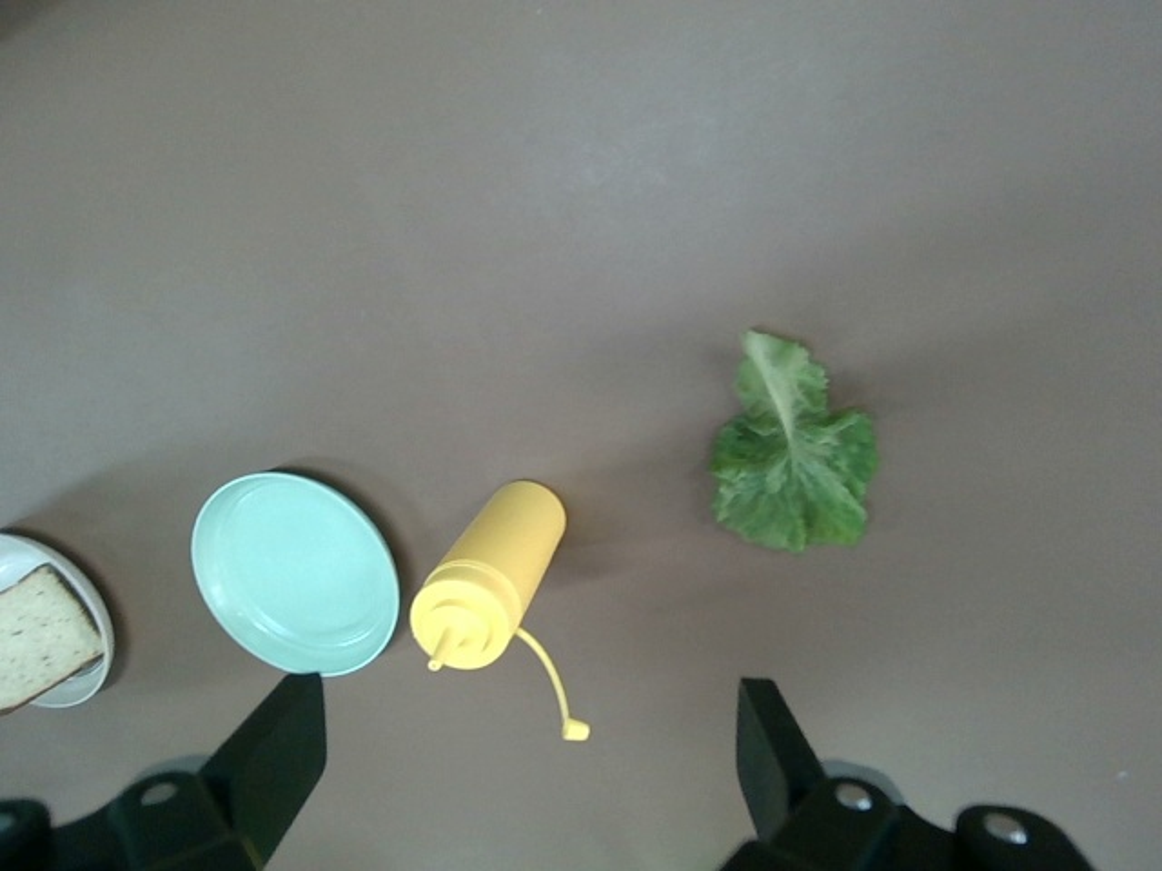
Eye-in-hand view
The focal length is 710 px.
Prompt: To reach the bread slice, which way would the bottle need to slide across the image, right or left?
A) left B) right
Response: A) left

Prompt: quick one: in the image, would the bottle go down or up to get to the lettuce leaf?
A) down B) up
Response: B) up

Prompt: The bottle doesn't move. Which way, right or left, does the lettuce leaf need to travel in the image to reach it?
A) right B) left
Response: B) left

Prompt: Versus the bottle, is the bread slice closer or farther in camera depth?
A) closer B) farther
Response: B) farther

Prompt: Hey, can you tell me if the lettuce leaf is narrower than 5.2 cm?
A) Yes B) No
Response: B) No

Prompt: To place the lettuce leaf at the bread slice, would a person move it down or up in the picture?
A) up B) down
Response: B) down

